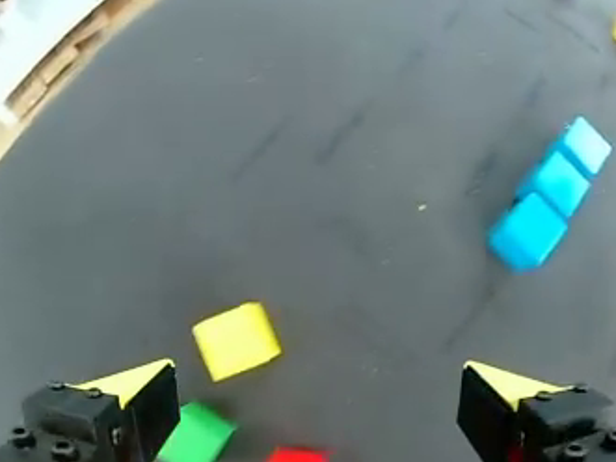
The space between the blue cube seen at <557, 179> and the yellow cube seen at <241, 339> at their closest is 15.7 cm.
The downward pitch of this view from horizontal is 76 degrees.
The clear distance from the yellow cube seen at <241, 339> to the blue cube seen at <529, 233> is 13.1 cm.
